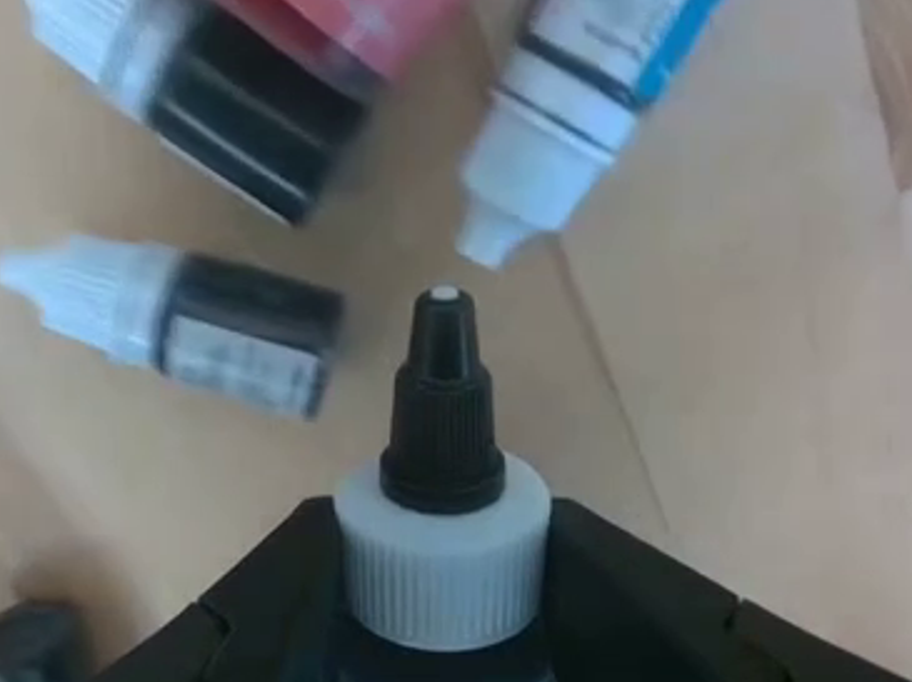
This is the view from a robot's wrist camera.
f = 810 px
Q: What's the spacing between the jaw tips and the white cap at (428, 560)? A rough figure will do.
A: 2 cm
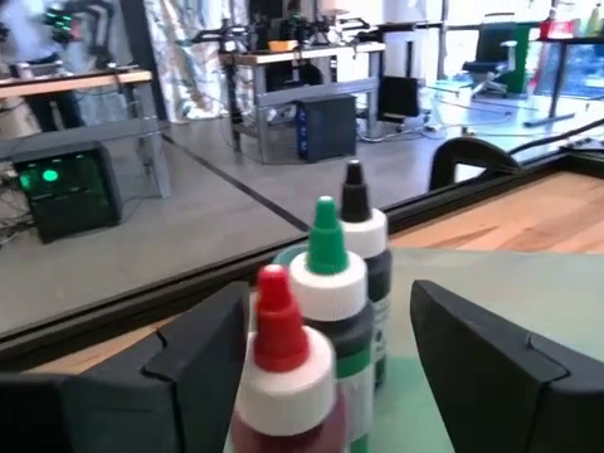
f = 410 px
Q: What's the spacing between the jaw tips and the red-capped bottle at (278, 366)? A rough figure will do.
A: 2 cm
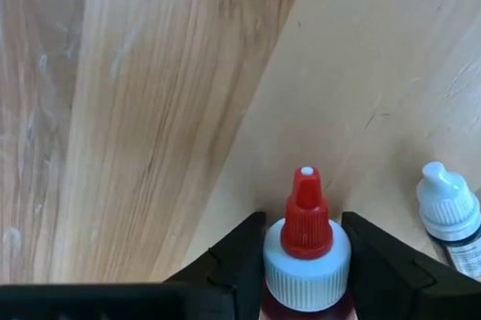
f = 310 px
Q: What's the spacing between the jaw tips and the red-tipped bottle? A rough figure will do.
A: 3 cm
